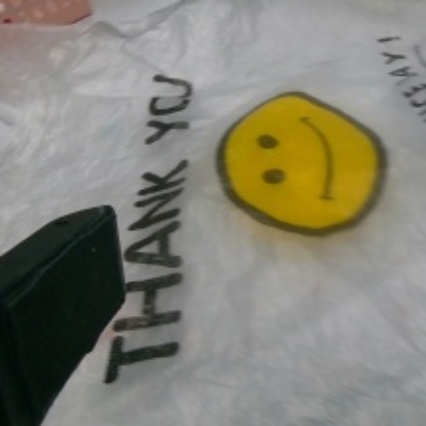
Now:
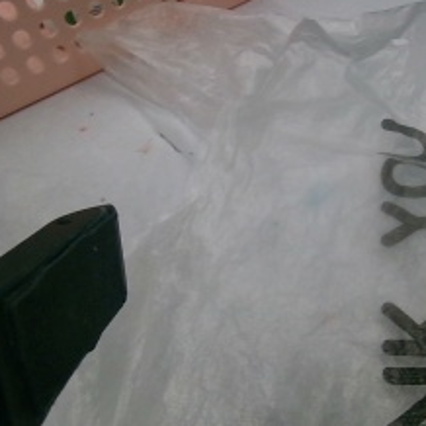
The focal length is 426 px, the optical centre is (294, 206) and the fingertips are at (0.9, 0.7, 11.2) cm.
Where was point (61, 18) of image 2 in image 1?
out of view
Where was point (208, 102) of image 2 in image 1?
[27, 86]
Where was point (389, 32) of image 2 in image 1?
[159, 21]
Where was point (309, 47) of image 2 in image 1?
[94, 36]
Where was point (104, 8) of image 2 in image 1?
out of view
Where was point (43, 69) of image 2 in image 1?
out of view
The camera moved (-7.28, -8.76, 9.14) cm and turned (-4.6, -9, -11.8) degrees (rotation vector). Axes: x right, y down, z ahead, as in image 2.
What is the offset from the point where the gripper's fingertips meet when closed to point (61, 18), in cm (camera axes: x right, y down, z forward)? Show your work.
Same point in image 1: out of view, so can't triangulate
Estimated depth ≈ 23.5 cm
Right of the camera ≈ -13.0 cm
Down from the camera ≈ -10.5 cm
Offset = (right, down, depth) - fingertips = (-13.0, -10.5, 23.5) - (0.9, 0.7, 11.2) = (-13.9, -11.2, 12.3) cm
Between the fingers? no
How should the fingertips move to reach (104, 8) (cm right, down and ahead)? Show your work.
Same point in image 1: out of view, so can't triangulate
Estimated depth ≈ 24.9 cm
Right of the camera ≈ -11.2 cm
Down from the camera ≈ -11.7 cm
Offset = (right, down, depth) - fingertips = (-11.2, -11.7, 24.9) - (0.9, 0.7, 11.2) = (-12.1, -12.4, 13.7) cm
Between the fingers? no
